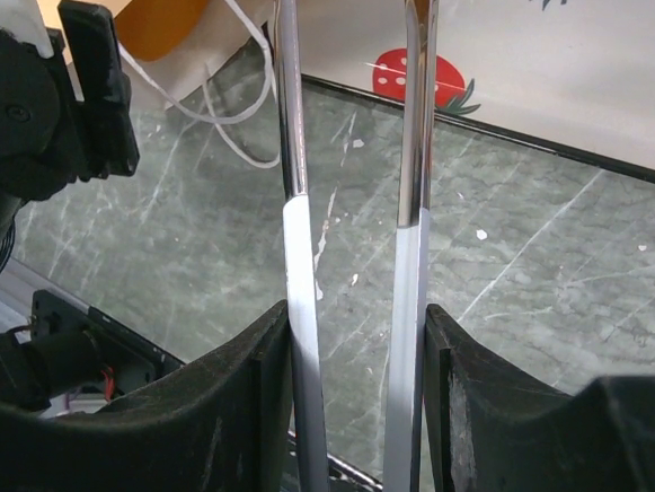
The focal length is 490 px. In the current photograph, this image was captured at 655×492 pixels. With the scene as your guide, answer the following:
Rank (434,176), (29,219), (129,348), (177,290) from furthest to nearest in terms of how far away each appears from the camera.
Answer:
(29,219), (129,348), (177,290), (434,176)

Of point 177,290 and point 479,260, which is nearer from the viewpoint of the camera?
point 479,260

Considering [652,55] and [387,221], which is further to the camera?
[387,221]

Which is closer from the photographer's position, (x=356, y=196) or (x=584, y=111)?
(x=584, y=111)

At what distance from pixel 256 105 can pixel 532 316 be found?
10.52 inches

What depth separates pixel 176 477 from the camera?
58 millimetres

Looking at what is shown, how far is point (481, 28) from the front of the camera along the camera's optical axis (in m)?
0.302

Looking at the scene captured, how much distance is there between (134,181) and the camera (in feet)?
1.611

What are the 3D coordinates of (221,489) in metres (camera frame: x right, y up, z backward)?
(-0.015, -0.035, -0.072)

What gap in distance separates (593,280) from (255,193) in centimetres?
26.8

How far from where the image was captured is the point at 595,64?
27.1cm

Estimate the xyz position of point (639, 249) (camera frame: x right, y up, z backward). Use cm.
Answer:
(18.8, -0.2, -27.6)

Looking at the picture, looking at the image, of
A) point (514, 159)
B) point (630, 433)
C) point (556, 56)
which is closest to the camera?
point (630, 433)

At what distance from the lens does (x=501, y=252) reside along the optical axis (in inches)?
12.57

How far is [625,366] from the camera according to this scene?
288 mm

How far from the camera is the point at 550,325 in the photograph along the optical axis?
30.9 cm

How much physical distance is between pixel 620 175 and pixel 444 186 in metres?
0.110

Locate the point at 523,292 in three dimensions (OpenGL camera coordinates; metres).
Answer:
(0.131, -0.031, -0.315)

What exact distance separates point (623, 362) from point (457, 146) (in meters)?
0.176

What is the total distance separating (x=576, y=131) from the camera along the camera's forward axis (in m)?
0.281

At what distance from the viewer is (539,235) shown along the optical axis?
30.5 cm

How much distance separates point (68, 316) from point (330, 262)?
1.133 ft

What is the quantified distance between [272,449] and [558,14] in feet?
0.957
